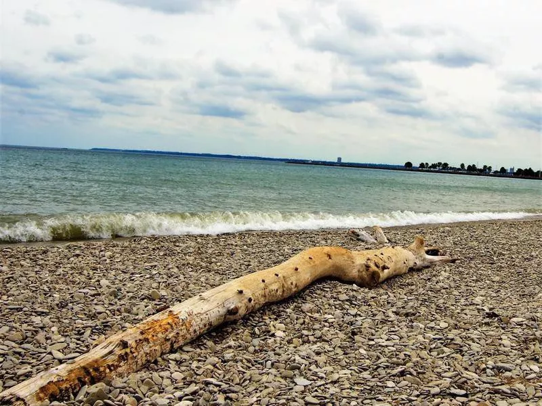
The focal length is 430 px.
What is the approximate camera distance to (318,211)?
82.7 ft

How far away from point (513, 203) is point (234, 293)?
153 ft

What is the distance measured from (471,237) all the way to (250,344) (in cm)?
1377

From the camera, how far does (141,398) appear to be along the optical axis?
455cm

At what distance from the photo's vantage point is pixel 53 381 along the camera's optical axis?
443cm

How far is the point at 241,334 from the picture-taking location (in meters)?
6.33

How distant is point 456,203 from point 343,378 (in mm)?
38019

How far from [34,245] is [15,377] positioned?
30.1 ft

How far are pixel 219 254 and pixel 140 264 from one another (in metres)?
2.42

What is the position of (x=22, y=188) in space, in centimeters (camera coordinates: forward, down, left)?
(2656, -91, 1548)

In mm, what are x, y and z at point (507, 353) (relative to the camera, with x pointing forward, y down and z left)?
(5715, 2022, -3168)

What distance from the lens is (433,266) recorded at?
1180 centimetres

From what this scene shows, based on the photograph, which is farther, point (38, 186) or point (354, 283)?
point (38, 186)

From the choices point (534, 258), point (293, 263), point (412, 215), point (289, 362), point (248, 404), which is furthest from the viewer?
point (412, 215)

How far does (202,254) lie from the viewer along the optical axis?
1138 cm

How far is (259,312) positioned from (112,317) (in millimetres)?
2319

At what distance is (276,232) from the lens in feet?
56.4

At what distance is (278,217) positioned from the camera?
20344 mm

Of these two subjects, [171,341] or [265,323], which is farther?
[265,323]

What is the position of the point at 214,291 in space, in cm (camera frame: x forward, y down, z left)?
(667, 138, 89)

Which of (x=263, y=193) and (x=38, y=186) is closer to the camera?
(x=38, y=186)

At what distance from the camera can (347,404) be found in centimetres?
445

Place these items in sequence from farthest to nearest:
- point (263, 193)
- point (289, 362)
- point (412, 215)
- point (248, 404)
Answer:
point (263, 193)
point (412, 215)
point (289, 362)
point (248, 404)
